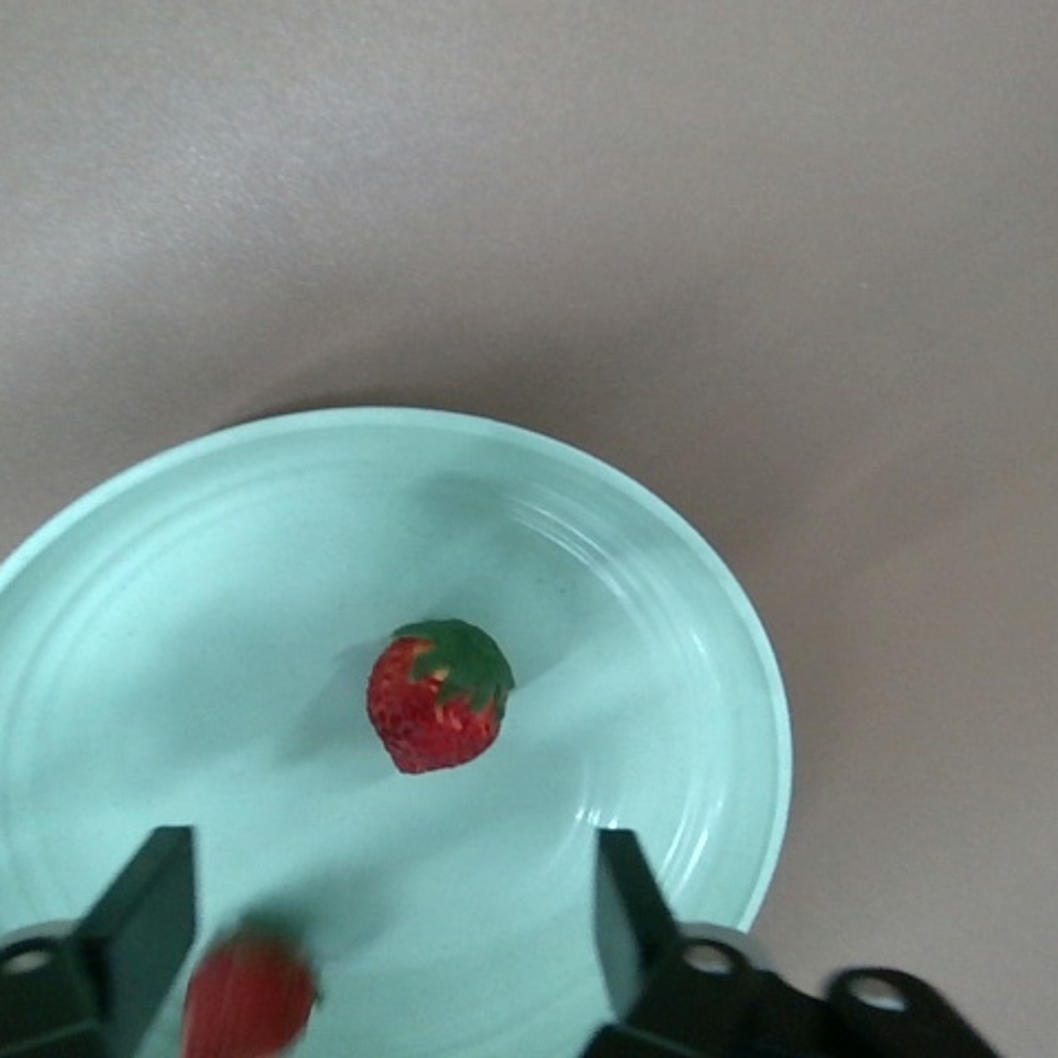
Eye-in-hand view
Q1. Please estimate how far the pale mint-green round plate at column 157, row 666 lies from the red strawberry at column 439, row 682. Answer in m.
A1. Best guess: 0.066 m.

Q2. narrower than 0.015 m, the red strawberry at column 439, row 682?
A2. No

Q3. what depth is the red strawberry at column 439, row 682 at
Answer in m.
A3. 0.181 m from the camera.

